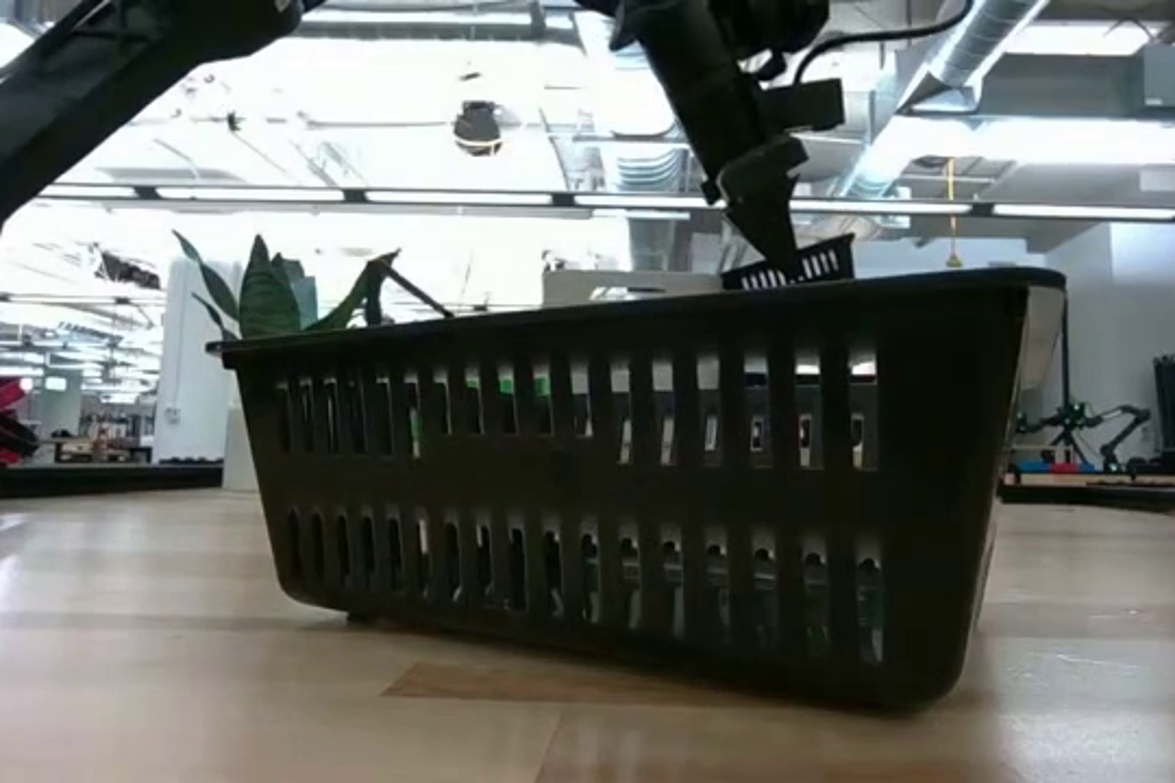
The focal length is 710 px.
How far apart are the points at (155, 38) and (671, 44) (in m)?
0.307
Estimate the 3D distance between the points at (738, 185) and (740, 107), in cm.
8.6
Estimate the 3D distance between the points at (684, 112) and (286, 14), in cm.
26.5
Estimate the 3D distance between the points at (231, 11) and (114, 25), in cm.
6.1
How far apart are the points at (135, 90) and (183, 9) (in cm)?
5.8
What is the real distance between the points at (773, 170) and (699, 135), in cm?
8.9
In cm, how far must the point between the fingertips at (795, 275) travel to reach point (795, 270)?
0.7
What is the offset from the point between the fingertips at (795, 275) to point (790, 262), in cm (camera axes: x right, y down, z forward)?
-0.5, -0.8, -1.0
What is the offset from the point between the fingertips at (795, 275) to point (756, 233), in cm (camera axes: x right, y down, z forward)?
-3.3, -2.6, -2.4
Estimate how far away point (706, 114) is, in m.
0.488
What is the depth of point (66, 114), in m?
0.392
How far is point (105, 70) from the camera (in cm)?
39.6
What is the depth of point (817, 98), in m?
0.485
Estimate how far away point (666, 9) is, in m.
0.471
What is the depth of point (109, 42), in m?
0.398
